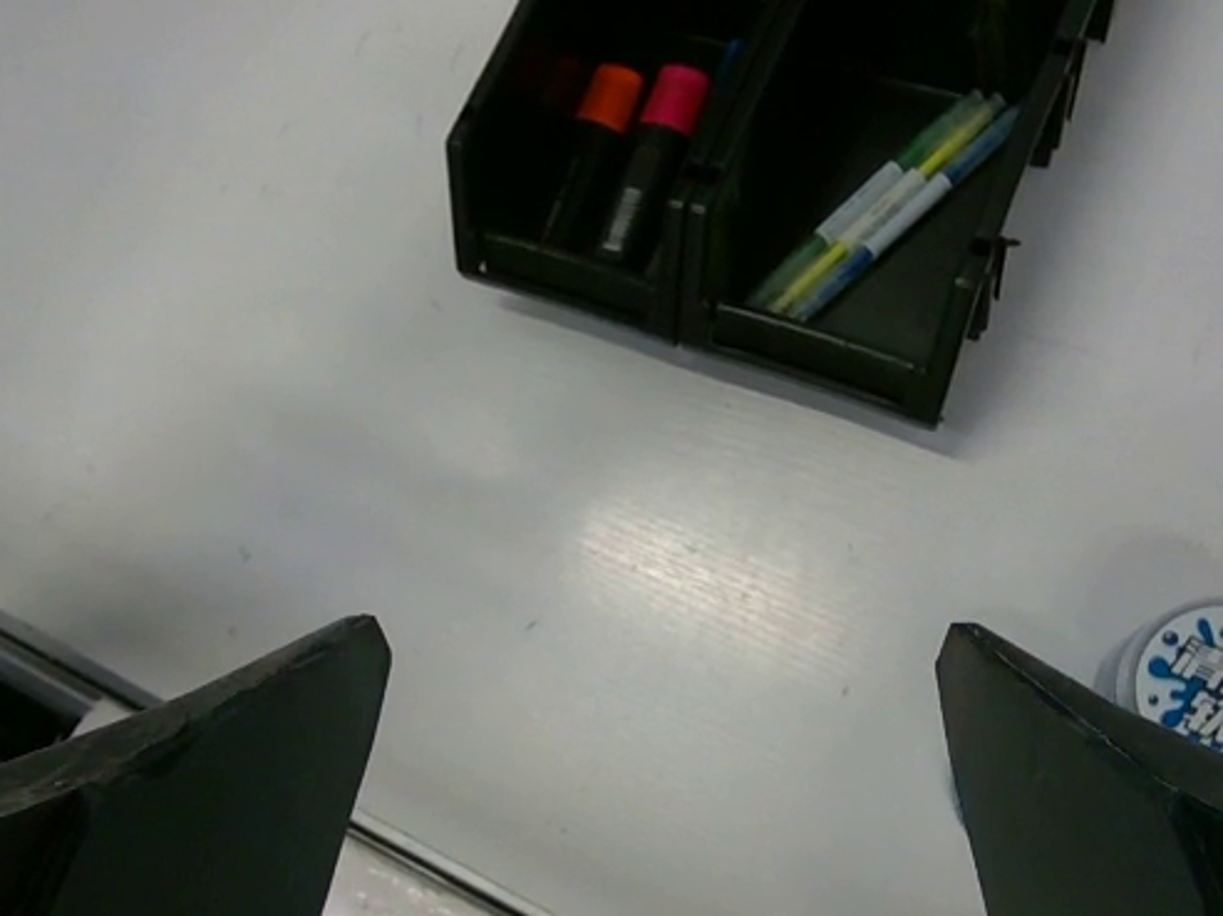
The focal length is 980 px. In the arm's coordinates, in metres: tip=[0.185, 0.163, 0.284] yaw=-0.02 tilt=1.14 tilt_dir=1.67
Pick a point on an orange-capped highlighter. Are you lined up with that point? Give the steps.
Orange-capped highlighter: at (604, 120)
Spot straight below the gripper: (850, 729)
Offset right in the picture ≈ -0.107 m
Offset up in the picture ≈ 0.296 m
Picture right, in the arm's axes = (cos(yaw), sin(yaw)) = (cos(-0.02), sin(-0.02)) = (1.000, -0.020)
Picture up, in the arm's axes = (-sin(yaw), cos(yaw)) = (0.020, 1.000)
Move = offset right × picture right + offset up × picture up = -0.107 × (1.000, -0.020) + 0.296 × (0.020, 1.000) = (-0.101, 0.298) m
New position = tip + move = (0.185, 0.163) + (-0.101, 0.298) = (0.084, 0.461) m
Length of the move = √((-0.101)² + 0.298²) = 0.315 m
Lined up (within 0.02 m)? 0.315 ≥ 0.02, so no
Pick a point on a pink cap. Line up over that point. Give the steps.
Pink cap: at (680, 93)
Spot straight below the gripper: (850, 729)
Offset right in the picture ≈ -0.067 m
Offset up in the picture ≈ 0.305 m
Picture right, in the arm's axes = (cos(yaw), sin(yaw)) = (cos(-0.02), sin(-0.02)) = (1.000, -0.020)
Picture up, in the arm's axes = (-sin(yaw), cos(yaw)) = (0.020, 1.000)
Move = offset right × picture right + offset up × picture up = -0.067 × (1.000, -0.020) + 0.305 × (0.020, 1.000) = (-0.061, 0.306) m
New position = tip + move = (0.185, 0.163) + (-0.061, 0.306) = (0.124, 0.469) m
Length of the move = √((-0.061)² + 0.306²) = 0.312 m
Lined up to begin with (within 0.02 m)? 0.312 ≥ 0.02, so no
